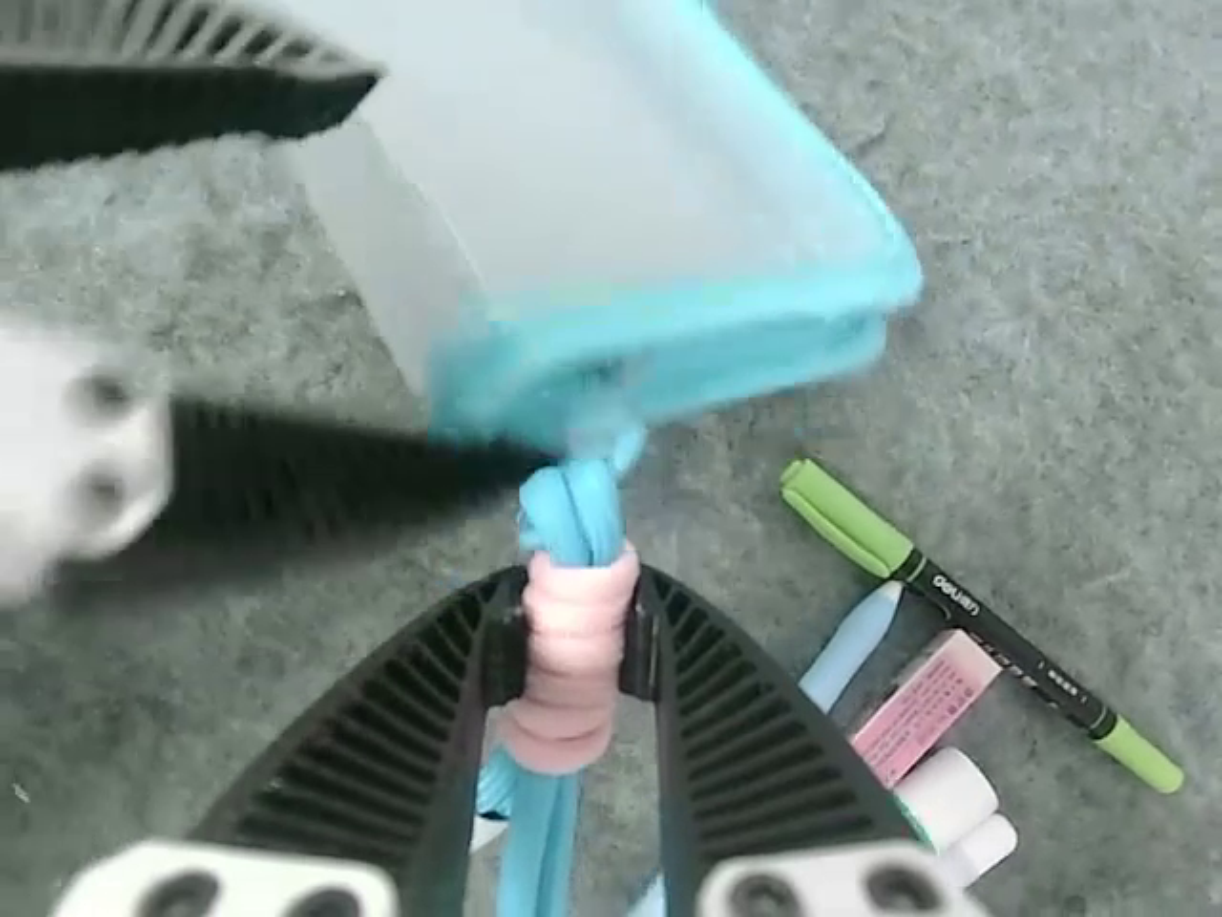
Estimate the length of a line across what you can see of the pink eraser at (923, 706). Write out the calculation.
True span ≈ 1.8 cm
Edge pixels: (897, 682), (947, 729)
Span in the image = √((947 − 897)² + (729 − 682)²) = 69 px
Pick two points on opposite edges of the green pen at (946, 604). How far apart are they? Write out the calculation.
True span ≈ 14.4 cm
Edge pixels: (783, 470), (1173, 792)
Span in the image = √((1173 − 783)² + (792 − 470)²) = 506 px
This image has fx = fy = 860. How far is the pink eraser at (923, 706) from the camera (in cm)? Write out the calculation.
Distance from the camera = focal length × true span / span in the image = 860 × 1.8 / 69 = 22.4 cm
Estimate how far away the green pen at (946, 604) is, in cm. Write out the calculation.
Distance from the camera = focal length × true span / span in the image = 860 × 14.4 / 506 = 24.5 cm
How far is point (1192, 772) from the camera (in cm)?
25.1
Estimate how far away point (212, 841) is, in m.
0.077
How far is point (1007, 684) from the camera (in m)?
0.254
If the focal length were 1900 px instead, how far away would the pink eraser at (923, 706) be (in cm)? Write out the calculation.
Distance from the camera = focal length × true span / span in the image = 1900 × 1.8 / 69 = 49.6 cm
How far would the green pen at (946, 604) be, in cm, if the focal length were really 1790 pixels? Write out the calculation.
Distance from the camera = focal length × true span / span in the image = 1790 × 14.4 / 506 = 50.9 cm
